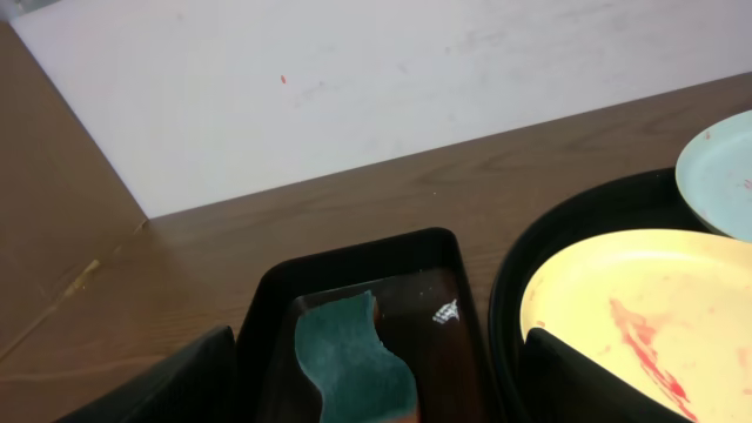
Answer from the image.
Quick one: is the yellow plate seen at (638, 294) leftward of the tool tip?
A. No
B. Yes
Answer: A
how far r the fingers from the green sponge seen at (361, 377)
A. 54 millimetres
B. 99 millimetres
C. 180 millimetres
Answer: C
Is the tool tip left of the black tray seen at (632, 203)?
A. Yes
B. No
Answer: A
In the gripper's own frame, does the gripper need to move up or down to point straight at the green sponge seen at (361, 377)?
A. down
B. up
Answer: A
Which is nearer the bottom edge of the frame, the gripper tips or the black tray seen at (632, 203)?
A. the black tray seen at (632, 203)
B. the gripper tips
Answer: B
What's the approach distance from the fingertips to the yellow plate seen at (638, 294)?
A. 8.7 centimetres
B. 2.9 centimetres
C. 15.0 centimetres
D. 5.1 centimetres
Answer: C
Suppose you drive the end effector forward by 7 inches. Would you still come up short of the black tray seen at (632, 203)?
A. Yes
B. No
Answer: A
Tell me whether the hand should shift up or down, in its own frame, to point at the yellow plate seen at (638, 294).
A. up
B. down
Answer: B
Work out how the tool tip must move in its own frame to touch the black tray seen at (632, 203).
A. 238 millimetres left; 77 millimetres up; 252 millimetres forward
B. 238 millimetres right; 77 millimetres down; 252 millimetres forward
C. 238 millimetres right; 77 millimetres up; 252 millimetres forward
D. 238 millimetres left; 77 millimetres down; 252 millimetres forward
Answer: B
